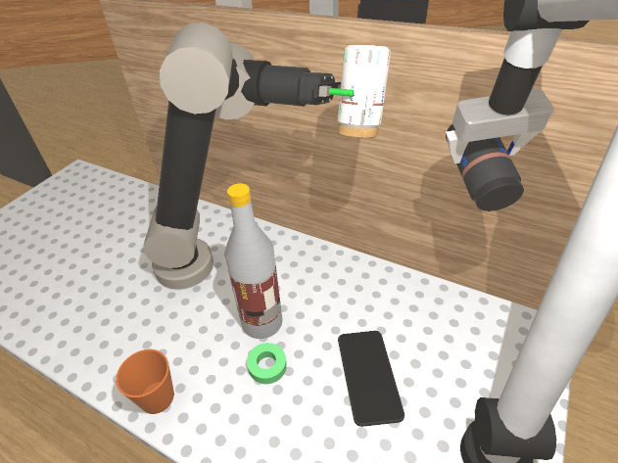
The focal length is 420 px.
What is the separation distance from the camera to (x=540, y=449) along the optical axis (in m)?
0.501

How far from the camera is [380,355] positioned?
2.317ft

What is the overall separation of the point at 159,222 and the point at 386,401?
48.9 centimetres

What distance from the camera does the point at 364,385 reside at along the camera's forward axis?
669mm

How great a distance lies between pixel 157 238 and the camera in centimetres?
74.5

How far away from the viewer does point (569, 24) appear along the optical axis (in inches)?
17.90

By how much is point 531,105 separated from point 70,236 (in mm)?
951

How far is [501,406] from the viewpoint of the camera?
50.5cm

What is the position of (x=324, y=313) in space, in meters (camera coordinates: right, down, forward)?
(0.027, 0.152, 0.781)

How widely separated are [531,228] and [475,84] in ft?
1.177

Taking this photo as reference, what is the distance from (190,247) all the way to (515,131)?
0.554 meters

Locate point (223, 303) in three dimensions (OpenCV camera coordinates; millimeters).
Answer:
(-165, 139, 802)

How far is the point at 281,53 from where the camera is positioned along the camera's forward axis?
3.233 feet

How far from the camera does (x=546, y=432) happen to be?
50.1 cm

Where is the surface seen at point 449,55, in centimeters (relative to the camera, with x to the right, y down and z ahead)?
(26.6, -33.8, 82.6)

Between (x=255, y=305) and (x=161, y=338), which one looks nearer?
(x=255, y=305)

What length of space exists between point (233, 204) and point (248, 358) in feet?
0.915

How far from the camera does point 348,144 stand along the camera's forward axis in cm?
106.2

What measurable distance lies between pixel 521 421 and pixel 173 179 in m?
0.581
